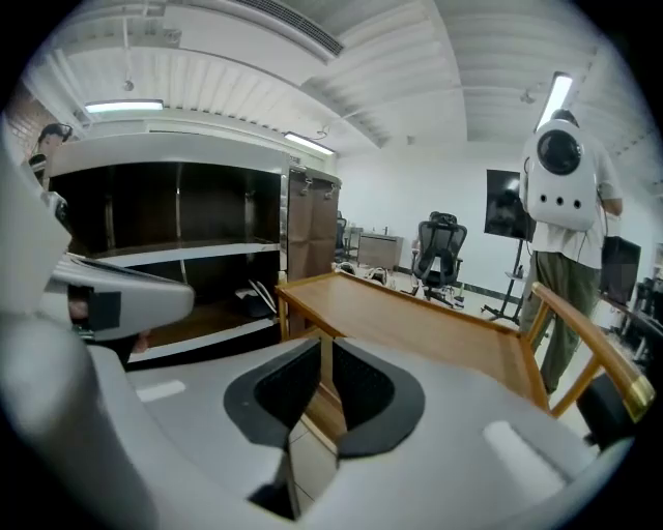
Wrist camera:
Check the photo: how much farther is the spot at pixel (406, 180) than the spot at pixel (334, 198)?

The spot at pixel (406, 180) sits 2.16m further back.

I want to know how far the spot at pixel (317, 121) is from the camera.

Approximately 2.46m.

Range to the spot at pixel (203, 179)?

That's 0.60m.

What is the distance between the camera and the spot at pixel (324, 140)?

The spot at pixel (324, 140) sits about 3.16m away.

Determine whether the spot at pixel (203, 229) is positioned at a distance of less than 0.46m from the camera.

No.

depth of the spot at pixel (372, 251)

3.21m or so.

